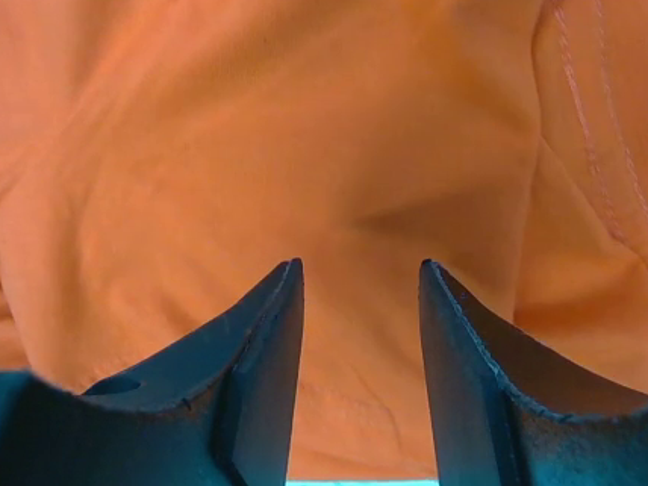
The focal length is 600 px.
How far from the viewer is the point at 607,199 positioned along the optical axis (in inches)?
5.99

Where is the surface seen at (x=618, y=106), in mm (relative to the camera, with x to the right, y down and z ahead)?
(73, -34, 141)

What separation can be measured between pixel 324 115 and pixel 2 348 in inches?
6.16

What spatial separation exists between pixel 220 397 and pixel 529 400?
0.04 meters

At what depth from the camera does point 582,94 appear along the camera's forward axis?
142 millimetres

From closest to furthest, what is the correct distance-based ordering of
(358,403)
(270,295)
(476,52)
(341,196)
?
(270,295)
(476,52)
(341,196)
(358,403)

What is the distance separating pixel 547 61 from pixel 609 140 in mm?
26

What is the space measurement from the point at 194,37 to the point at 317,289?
79 millimetres

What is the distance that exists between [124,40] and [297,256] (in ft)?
0.25

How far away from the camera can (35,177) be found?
0.609 ft

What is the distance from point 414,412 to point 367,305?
0.04 m

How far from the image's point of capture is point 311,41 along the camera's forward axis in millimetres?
149

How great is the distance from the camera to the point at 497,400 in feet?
0.22

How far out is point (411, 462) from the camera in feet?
0.67

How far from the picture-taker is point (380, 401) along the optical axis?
19.5cm

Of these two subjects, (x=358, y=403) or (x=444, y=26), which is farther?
(x=358, y=403)

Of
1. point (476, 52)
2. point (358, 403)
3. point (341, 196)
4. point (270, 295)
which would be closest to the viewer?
point (270, 295)

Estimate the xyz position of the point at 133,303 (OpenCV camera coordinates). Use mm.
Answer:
(-61, 19, 198)

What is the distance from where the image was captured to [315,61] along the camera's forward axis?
0.498 feet

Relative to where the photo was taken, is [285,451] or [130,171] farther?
[130,171]

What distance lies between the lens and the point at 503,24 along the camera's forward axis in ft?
0.45

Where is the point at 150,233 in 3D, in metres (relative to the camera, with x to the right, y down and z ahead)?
(-0.054, -0.003, 0.190)

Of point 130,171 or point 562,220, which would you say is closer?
point 562,220
